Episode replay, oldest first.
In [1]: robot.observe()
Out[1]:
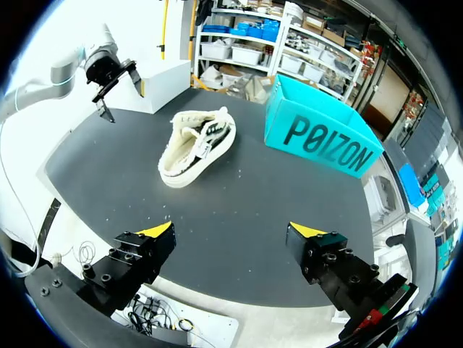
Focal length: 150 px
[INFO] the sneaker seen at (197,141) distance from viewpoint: 29.1 cm
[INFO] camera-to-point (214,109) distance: 52.9 cm
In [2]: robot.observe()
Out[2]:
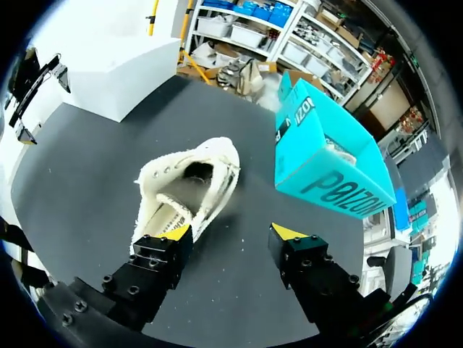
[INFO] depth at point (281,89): 148.8 cm
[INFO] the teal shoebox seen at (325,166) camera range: 22.7 cm
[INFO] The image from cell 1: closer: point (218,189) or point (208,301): Point (208,301)
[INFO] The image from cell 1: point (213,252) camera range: 24.0 cm
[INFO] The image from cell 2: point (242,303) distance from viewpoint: 18.9 cm
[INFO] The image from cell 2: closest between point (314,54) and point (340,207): Point (340,207)
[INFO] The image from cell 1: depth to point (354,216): 32.4 cm
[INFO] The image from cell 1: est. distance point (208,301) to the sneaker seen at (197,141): 29.7 cm
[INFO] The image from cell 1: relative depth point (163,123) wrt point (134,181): 14.1 cm
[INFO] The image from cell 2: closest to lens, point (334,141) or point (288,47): Point (334,141)
